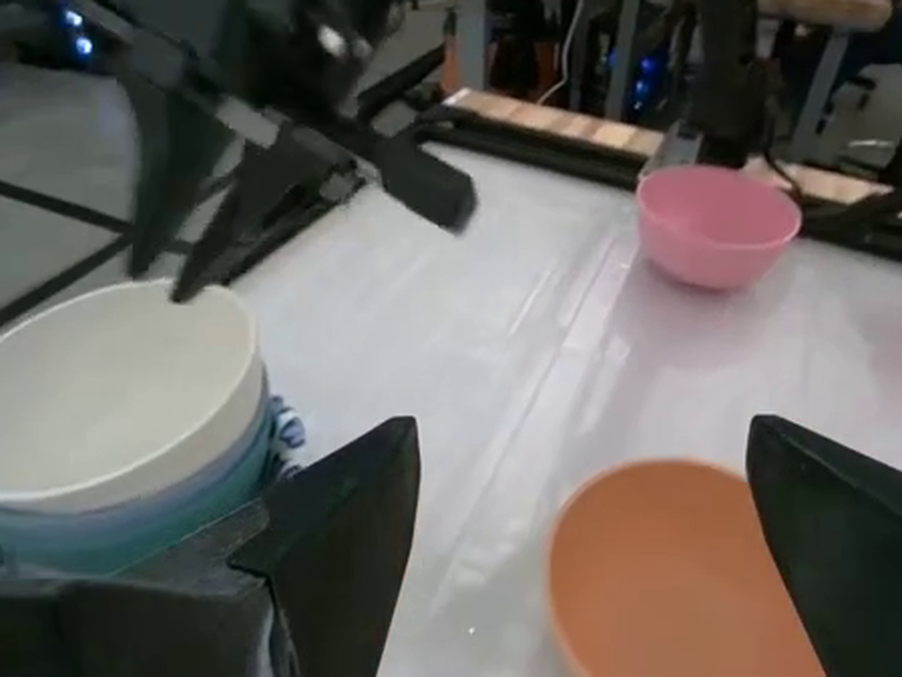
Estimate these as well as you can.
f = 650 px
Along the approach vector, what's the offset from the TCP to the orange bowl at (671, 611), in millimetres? 204 millimetres
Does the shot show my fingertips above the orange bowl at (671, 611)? yes
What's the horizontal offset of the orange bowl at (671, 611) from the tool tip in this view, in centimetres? 7.5 centimetres to the right
